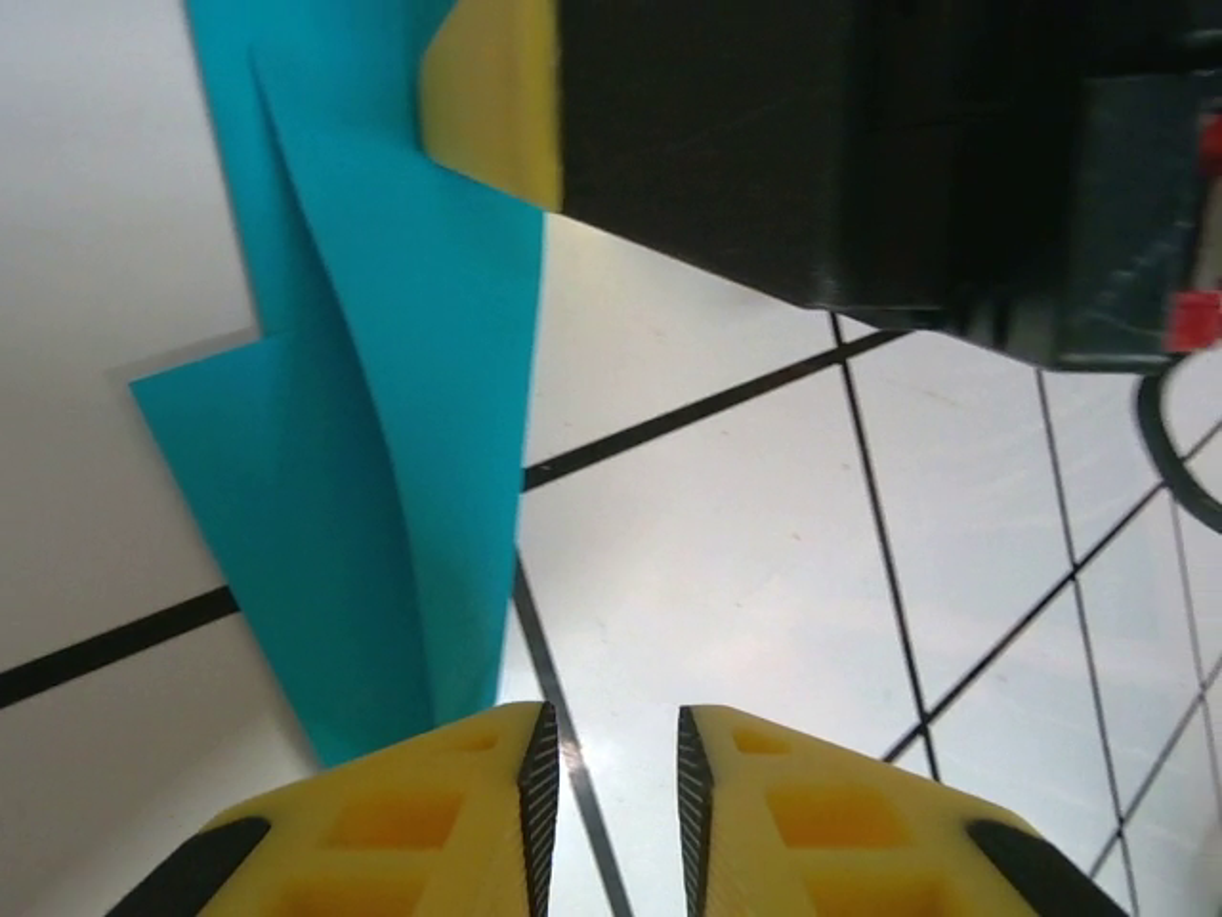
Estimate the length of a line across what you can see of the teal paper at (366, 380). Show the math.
Actual size ≈ 4.9 cm
Opposite edges: (197, 364), (526, 396)
Size in pixels = √((526 − 197)² + (396 − 364)²) = 331 px
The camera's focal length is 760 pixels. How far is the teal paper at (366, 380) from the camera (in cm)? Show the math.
Depth = focal length × actual size ÷ size in pixels = 760 × 4.9 ÷ 331 = 11.3 cm
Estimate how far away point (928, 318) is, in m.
0.096
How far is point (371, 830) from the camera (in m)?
0.069
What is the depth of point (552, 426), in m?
0.132
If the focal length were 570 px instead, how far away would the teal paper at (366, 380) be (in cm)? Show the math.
Depth = focal length × actual size ÷ size in pixels = 570 × 4.9 ÷ 331 = 8.4 cm
